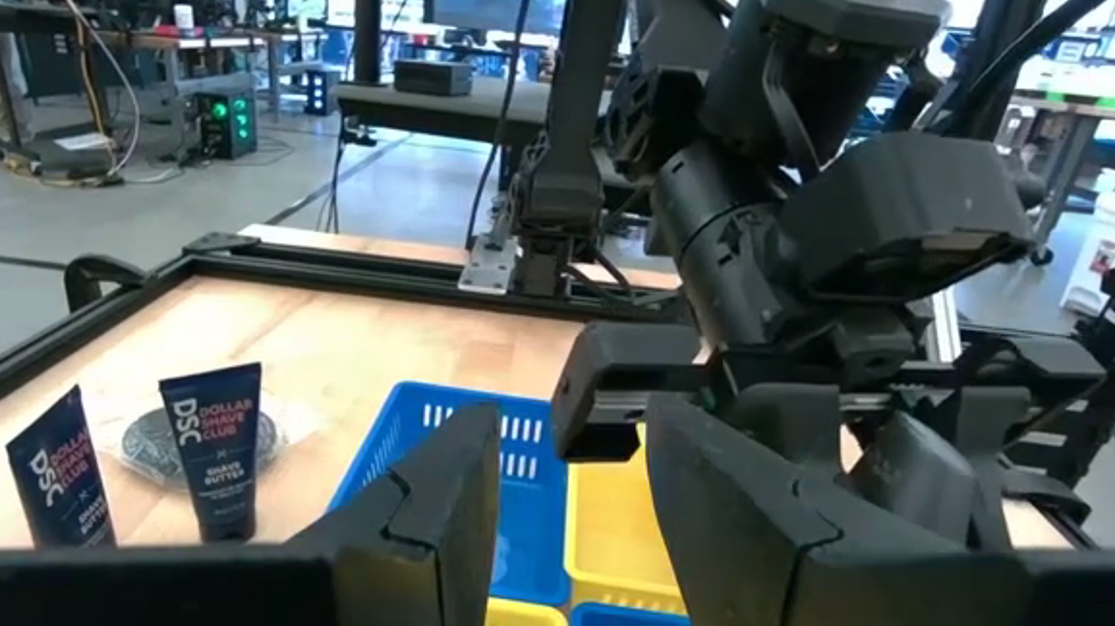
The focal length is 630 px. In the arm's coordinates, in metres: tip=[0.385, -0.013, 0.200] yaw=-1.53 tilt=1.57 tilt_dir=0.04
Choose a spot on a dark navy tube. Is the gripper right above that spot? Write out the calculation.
Dark navy tube: pixel (53, 460)
Spot straight below the gripper: below the picture
Error right in the picture ≈ -0.194 m
Error up in the picture ≈ 0.125 m
Picture right, in the arm's axes = (cos(yaw), sin(yaw)) = (cos(-1.53), sin(-1.53)) = (0.041, -0.999)
Picture up, in the arm's axes = (-sin(yaw), cos(yaw)) = (0.999, 0.041)
Move = error right × picture right + error up × picture up = -0.194 × (0.041, -0.999) + 0.125 × (0.999, 0.041) = (0.117, 0.199) m
New position = tip + move = (0.385, -0.013) + (0.117, 0.199) = (0.502, 0.186) m
Distance to move = √(0.117² + 0.199²) = 0.231 m
Lined up (within 0.02 m)? 0.231 ≥ 0.02, so no
